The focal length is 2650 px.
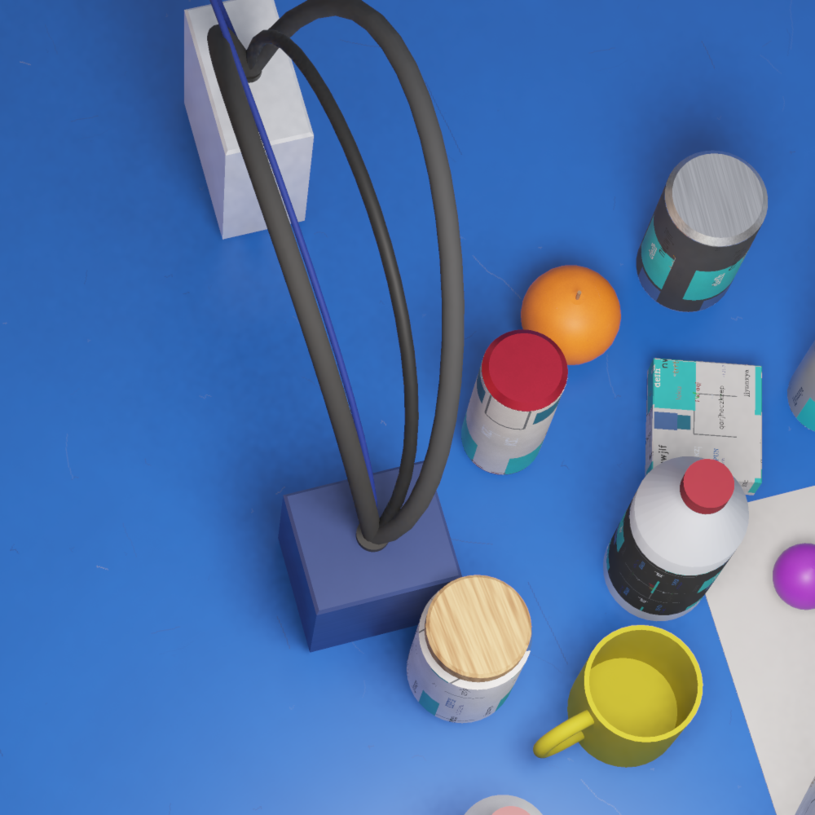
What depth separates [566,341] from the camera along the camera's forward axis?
1711 millimetres

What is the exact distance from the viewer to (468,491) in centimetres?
172.4

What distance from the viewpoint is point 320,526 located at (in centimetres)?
160.8

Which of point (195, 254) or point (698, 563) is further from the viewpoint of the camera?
point (195, 254)

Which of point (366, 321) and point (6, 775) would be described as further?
point (366, 321)

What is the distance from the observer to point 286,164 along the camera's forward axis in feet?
5.512

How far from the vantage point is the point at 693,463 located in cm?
154.7

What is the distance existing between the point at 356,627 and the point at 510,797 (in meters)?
0.154

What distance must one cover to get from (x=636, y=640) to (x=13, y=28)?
0.597 m

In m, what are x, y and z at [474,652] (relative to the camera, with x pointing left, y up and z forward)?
(-0.040, -0.145, 1.568)

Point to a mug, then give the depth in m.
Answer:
(629, 698), 1.683 m

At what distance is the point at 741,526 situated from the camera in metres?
1.587

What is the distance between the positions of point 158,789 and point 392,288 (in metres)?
0.375

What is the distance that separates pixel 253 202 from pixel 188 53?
10.4 cm

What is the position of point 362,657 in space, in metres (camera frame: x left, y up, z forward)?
(0.029, -0.158, 1.682)

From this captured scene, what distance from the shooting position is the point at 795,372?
174.6 centimetres

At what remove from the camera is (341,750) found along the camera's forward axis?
1661mm

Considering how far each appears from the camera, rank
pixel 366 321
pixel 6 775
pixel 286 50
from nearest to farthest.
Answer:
1. pixel 286 50
2. pixel 6 775
3. pixel 366 321
